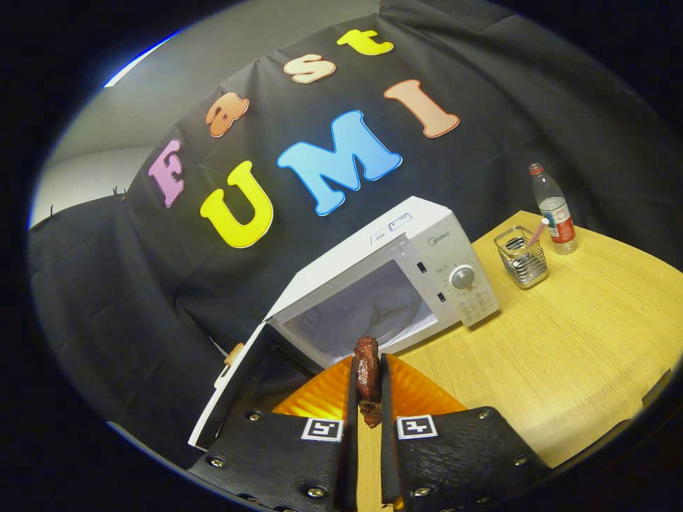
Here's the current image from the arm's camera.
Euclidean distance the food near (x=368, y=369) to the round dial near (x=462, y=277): 10.9 in.
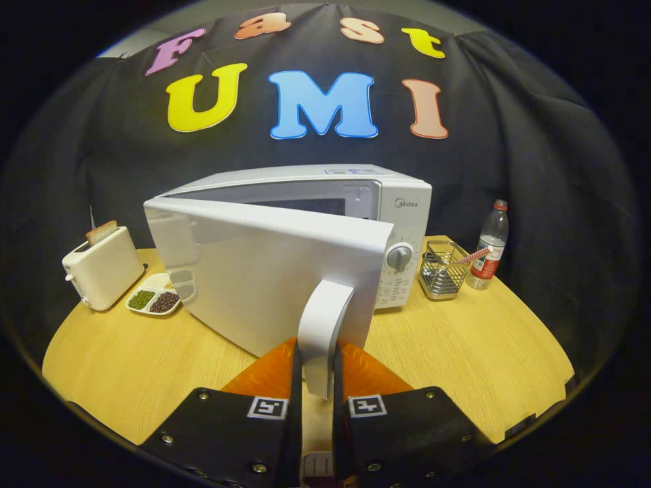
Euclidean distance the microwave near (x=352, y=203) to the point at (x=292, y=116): 20.4 in.
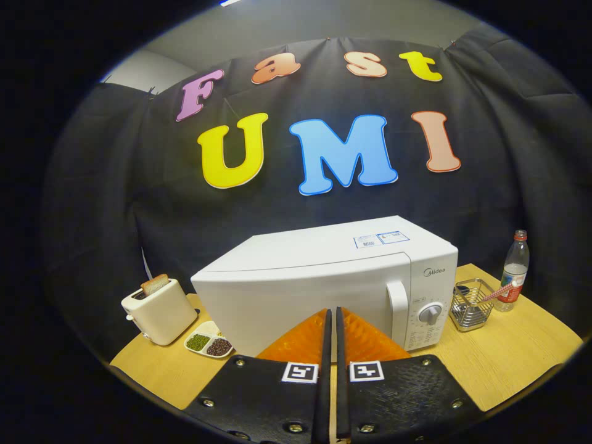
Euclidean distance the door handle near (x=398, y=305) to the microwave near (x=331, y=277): 3.6 in.
